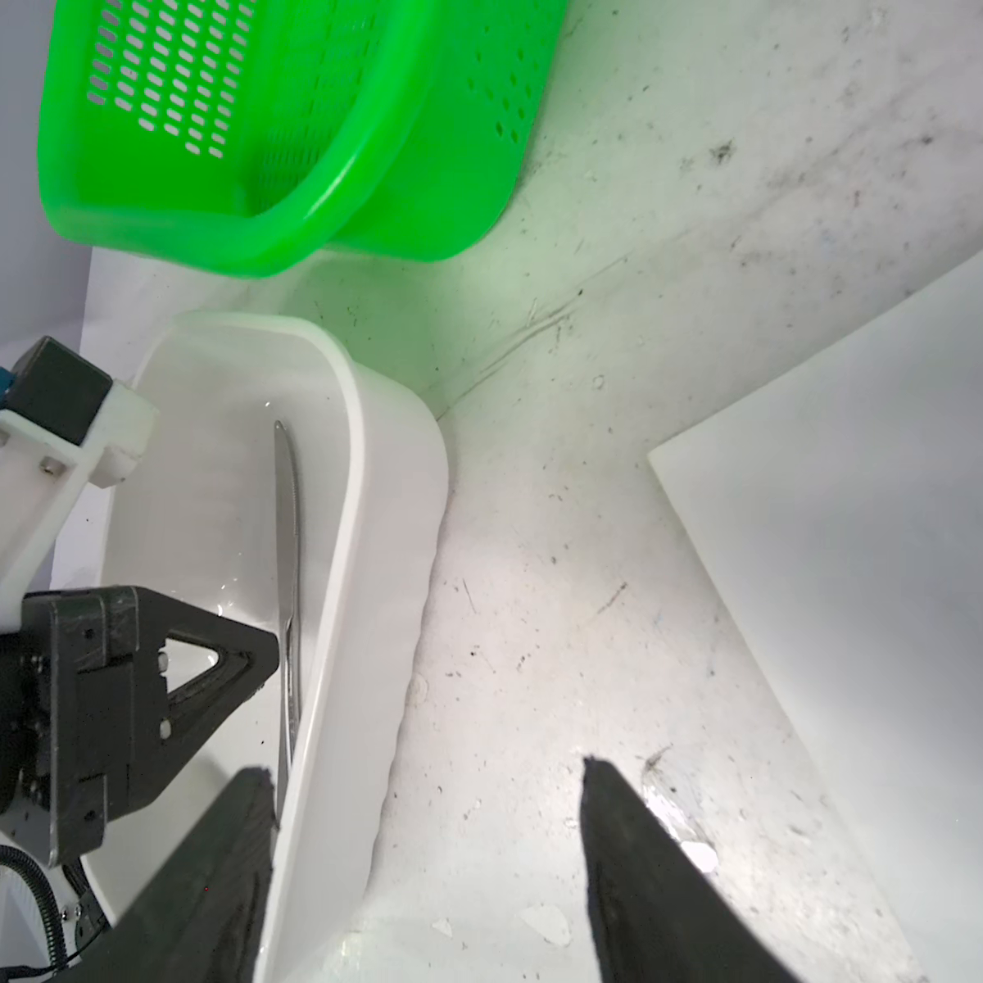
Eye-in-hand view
Q1. If the camera pans left, will the paper napkin at x=961, y=510 drift toward the middle of the frame?
[1] no
[2] yes
A1. [1]

Q2. Pulling the paper napkin at x=961, y=510 to centre it in the picture: is the trailing edge its left or right side?
[1] right
[2] left
A2. [1]

